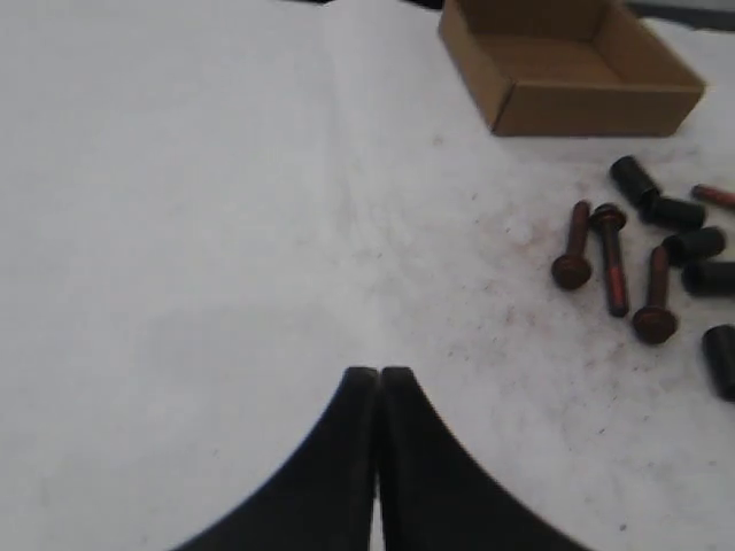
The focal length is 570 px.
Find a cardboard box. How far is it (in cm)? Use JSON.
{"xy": [549, 68], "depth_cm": 46.8}
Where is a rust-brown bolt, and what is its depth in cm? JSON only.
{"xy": [570, 269], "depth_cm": 29.2}
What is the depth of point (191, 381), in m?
0.227
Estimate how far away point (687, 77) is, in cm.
41.6
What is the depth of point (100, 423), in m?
0.210
